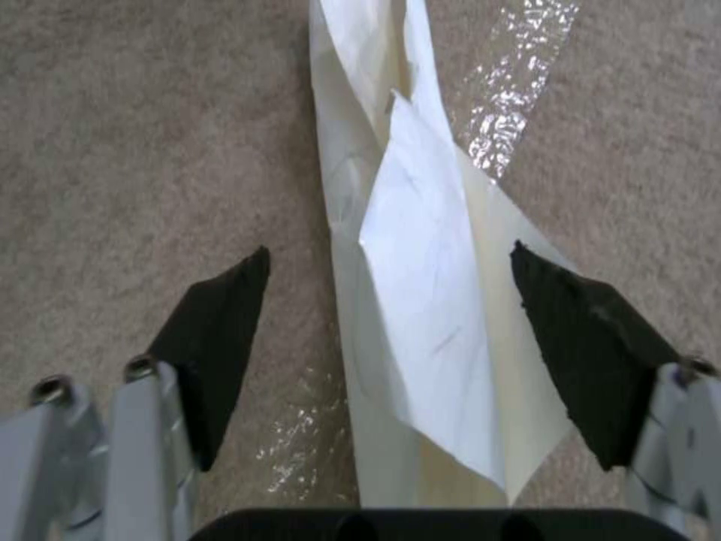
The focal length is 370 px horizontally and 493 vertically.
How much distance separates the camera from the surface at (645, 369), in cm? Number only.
7.8
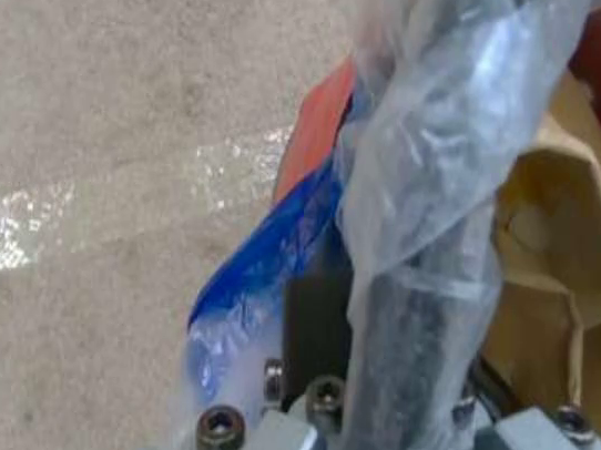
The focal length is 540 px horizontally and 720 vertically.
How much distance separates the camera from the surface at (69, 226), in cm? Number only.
41.0
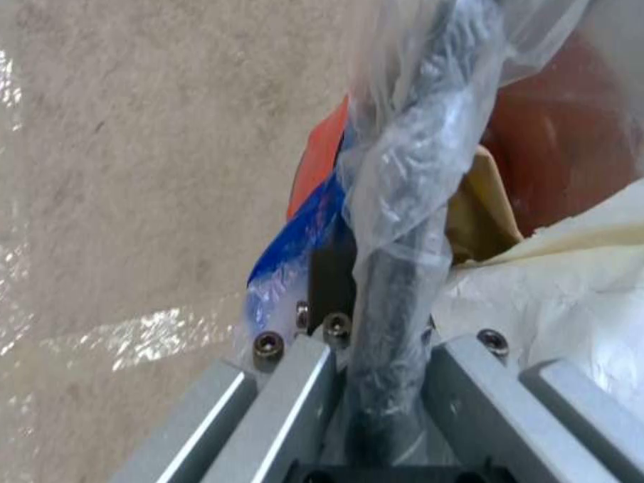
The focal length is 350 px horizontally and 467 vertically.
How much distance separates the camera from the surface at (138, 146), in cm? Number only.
44.4
